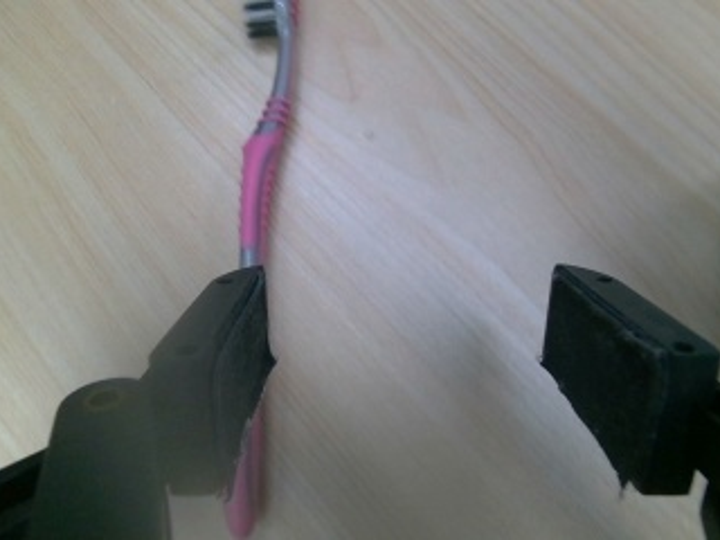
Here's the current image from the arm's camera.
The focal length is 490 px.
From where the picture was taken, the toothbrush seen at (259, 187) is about 15.7cm away.
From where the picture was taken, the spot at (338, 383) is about 14.8cm away.
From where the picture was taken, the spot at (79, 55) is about 18.4cm away.
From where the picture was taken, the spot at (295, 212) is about 16.1cm away.
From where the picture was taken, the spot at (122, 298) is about 16.1cm away.
